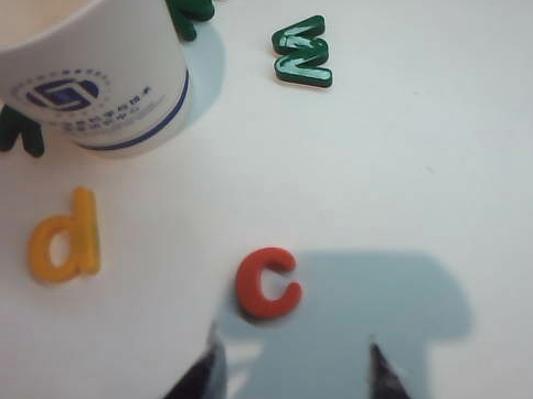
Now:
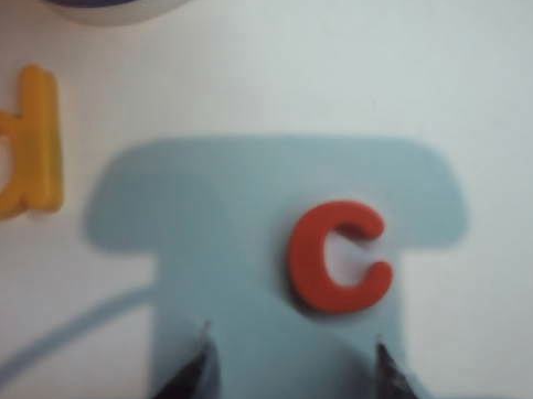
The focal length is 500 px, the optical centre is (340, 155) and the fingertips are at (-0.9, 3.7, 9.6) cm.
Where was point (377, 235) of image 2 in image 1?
[292, 268]
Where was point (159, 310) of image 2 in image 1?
[162, 328]
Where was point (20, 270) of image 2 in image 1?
[76, 312]
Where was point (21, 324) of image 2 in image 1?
[79, 345]
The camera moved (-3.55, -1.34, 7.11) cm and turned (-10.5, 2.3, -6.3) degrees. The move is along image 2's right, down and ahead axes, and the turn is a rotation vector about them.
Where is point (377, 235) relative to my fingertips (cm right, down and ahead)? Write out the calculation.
Match in image 1: (292, 268)
Lens distortion: small
Corrected for the turn = (292, 268) rotated by (10.5, -2.3, 6.3) degrees = (266, 168)
Shift in x = 266 − 377 = -111 px
Pixels from centre = 266 − 340 = -74 px
Depth = (focal length × move right − pixels from centre × move ahead) ÷ shift = (500 × (-3.55) − (-74) × 7.11) ÷ (-111) = (-1775 − (-526.14)) ÷ (-111) = -1248.86 ÷ (-111) = 11.3 cm
Right of the camera = (x − centre x) × depth ÷ focal length = (377 − 340) × 11.3 ÷ 500 = 0.8 cm
Down from the camera = (y − centre y) × depth ÷ focal length = (235 − 155) × 11.3 ÷ 500 = 1.8 cm
From the fingertips = (right, down, depth) − fingertips = (0.8, 1.8, 11.3) − (-0.9, 3.7, 9.6) = (1.7, -1.9, 1.7) cm
Would the fingertips close on that exact spot? no
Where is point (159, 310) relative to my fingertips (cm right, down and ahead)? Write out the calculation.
Match in image 1: (162, 328)
Lens distortion: small
Corrected for the turn = (162, 328) rotated by (10.5, -2.3, 6.3) degrees = (134, 212)
Shift in y = 212 − 310 = -98 px
Pixels from centre = 212 − 155 = 57 px
Depth = (focal length × move down − pixels from centre × move ahead) ÷ shift = (500 × (-1.34) − 57 × 7.11) ÷ (-98) = (-670 − 405.27) ÷ (-98) = -1075.27 ÷ (-98) = 11.0 cm
Right of the camera = (x − centre x) × depth ÷ focal length = (159 − 340) × 11.0 ÷ 500 = -4.0 cm
Down from the camera = (y − centre y) × depth ÷ focal length = (310 − 155) × 11.0 ÷ 500 = 3.4 cm
From the fingertips = (right, down, depth) − fingertips = (-4.0, 3.4, 11.0) − (-0.9, 3.7, 9.6) = (-3.1, -0.3, 1.4) cm
Would the fingertips close on that exact spot? maybe
